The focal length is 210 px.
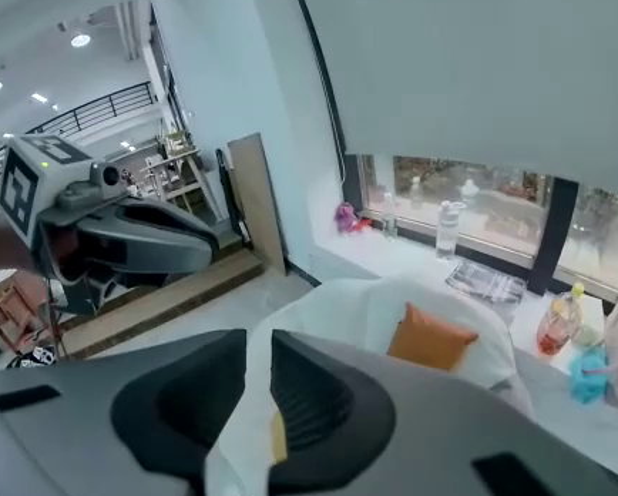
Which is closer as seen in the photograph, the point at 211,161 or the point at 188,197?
the point at 211,161

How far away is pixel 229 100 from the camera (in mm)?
1170

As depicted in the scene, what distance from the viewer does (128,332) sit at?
115.0 centimetres

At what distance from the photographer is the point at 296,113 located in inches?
34.31

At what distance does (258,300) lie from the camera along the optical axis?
4.706 feet

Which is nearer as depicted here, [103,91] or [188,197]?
[188,197]

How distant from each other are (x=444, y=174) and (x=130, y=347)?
7.064ft

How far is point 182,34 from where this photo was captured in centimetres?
118.7

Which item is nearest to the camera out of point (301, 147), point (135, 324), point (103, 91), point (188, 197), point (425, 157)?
point (425, 157)

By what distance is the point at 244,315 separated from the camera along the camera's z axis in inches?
52.28

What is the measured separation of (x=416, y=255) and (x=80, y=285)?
1022 mm

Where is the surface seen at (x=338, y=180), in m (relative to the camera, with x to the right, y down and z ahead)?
(0.162, -0.356, 1.121)

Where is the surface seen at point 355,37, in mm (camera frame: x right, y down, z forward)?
(233, -830, 650)

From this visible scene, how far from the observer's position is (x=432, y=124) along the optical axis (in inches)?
25.88

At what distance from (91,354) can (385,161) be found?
234.4 centimetres

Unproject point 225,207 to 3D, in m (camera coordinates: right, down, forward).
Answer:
(-0.822, -0.403, 1.998)

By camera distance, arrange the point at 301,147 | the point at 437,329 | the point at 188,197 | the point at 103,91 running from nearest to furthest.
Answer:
the point at 437,329 < the point at 301,147 < the point at 188,197 < the point at 103,91

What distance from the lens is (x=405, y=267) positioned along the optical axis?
863 mm

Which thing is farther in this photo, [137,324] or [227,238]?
[227,238]

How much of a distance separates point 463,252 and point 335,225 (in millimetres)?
631

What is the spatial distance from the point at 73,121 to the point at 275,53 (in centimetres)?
718.5

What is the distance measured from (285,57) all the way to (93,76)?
22.909 ft

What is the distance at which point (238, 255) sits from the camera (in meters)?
1.77
